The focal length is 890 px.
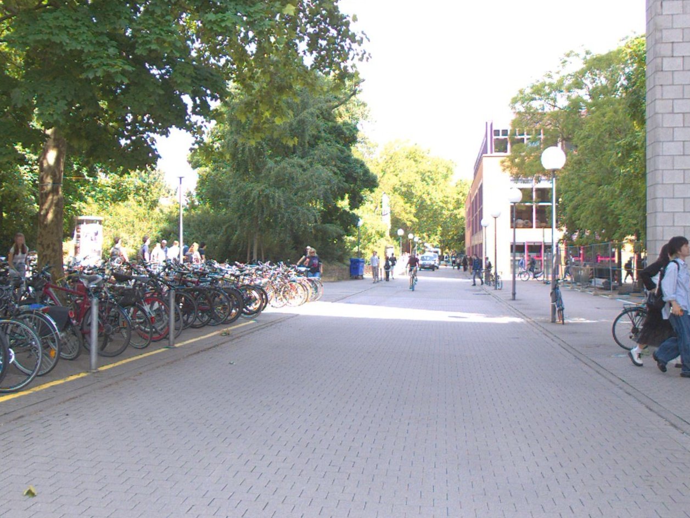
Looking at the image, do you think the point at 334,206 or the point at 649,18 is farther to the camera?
the point at 334,206

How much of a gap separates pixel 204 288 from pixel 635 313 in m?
7.46

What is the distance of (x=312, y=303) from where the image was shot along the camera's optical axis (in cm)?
2575

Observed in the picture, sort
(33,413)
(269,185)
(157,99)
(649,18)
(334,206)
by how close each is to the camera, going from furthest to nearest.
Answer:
(334,206) → (269,185) → (649,18) → (157,99) → (33,413)

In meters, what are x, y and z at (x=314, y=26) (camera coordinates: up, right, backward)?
(4.36, -0.59, -17.27)

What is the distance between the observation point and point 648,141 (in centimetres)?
1392

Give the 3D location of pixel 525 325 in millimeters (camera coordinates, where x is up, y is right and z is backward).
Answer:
(-1377, 3915, -19621)

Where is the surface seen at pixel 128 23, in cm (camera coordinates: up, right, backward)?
(228, -221, -887)

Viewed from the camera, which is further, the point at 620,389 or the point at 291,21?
the point at 291,21

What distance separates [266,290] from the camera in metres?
23.3

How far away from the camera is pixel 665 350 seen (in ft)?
44.0

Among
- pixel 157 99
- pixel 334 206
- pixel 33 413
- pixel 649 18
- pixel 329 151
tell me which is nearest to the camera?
pixel 33 413

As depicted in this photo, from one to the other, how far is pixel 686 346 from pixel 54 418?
24.8 feet

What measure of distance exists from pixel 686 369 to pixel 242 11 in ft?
22.2

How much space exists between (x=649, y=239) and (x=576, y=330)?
14.2 ft

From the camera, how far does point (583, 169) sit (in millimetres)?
35089

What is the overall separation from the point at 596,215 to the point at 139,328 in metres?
25.2

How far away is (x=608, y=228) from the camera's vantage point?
35.4 m

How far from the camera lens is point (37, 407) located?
7.86m

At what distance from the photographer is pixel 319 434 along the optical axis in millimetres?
7291

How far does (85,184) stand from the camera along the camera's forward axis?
39.8 m

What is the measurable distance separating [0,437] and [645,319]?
344 inches

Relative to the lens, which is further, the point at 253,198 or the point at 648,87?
the point at 253,198
